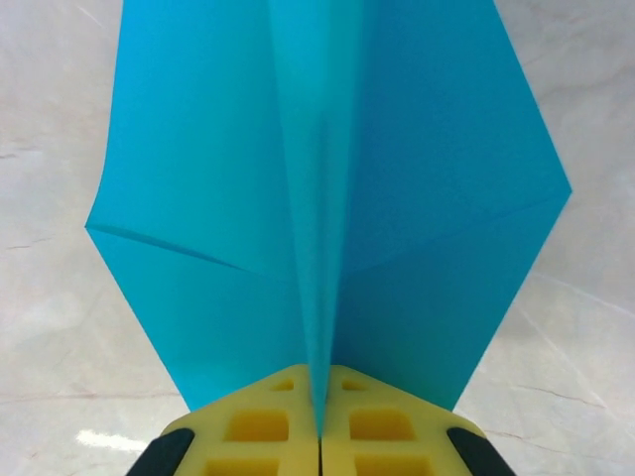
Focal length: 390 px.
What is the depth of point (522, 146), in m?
0.092
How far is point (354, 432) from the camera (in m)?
0.070
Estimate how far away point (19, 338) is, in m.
0.128
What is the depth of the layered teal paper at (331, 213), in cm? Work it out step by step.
Physical size ≈ 12.5 cm
Opposite edges: (91, 213), (559, 213)
Apparent size = 559 − 91 = 468 px
Depth = focal length × physical size / apparent size = 390 × 12.5 / 468 = 10.4 cm
